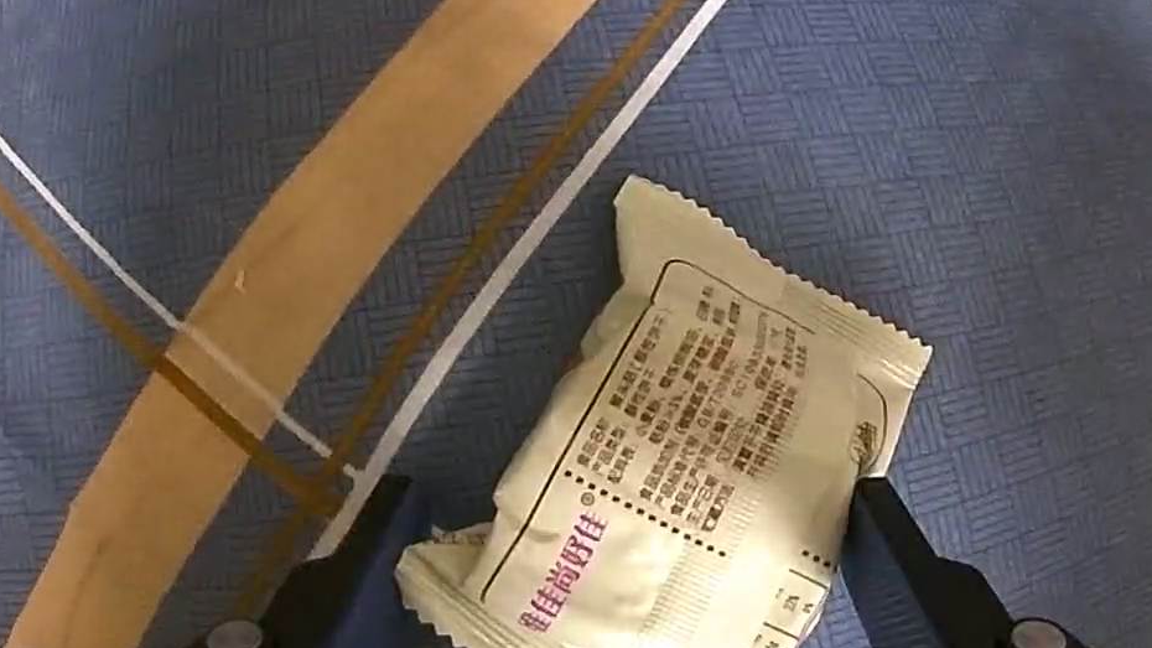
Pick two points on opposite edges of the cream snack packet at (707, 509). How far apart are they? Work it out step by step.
True size ~ 5.3 cm
Opposite edges: (543, 411), (833, 584)
Size in pixels = sqrt((833 - 543)**2 + (584 - 411)**2) = 338 px
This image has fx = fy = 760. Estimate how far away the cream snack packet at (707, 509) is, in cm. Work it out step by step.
Depth = focal length * true size / size in pixels = 760 * 5.3 / 338 = 11.9 cm
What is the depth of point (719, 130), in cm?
14.5
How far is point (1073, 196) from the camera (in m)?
0.153
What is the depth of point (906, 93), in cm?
15.3
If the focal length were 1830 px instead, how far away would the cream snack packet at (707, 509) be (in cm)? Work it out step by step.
Depth = focal length * true size / size in pixels = 1830 * 5.3 / 338 = 28.7 cm
